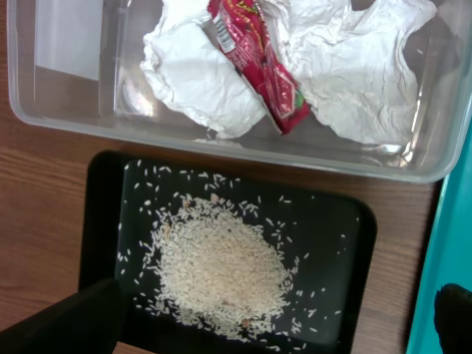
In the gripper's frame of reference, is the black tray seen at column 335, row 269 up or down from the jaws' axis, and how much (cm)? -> It's 13.7 centimeters down in the gripper's frame.
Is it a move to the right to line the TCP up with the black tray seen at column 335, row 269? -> yes
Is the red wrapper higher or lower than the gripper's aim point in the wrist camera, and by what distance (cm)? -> Approximately 2.8 centimeters up.
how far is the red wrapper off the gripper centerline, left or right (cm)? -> Just about 0.3 centimeters left.
